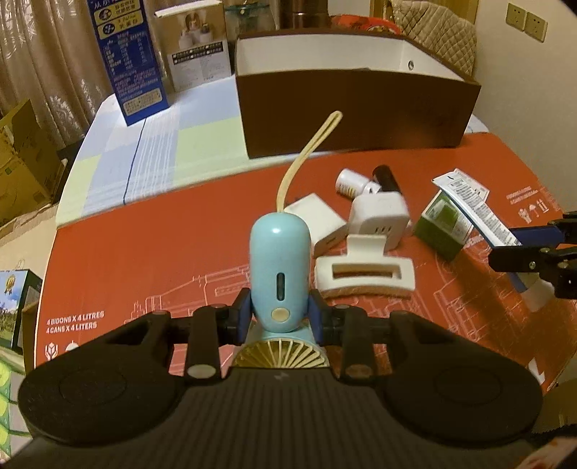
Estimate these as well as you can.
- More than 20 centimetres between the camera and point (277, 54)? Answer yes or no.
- yes
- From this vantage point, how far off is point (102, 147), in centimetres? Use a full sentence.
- In this image, the depth of point (102, 147) is roughly 39.2 centimetres.
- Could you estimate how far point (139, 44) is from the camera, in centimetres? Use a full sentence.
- From the lens, point (139, 44) is about 32.9 centimetres away.
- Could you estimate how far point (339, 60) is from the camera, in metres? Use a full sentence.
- In this image, the depth of point (339, 60) is roughly 0.452 metres.
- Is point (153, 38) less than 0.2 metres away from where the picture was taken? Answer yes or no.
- no
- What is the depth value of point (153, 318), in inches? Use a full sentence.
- From the viewpoint of this photo, point (153, 318) is 3.4 inches away.
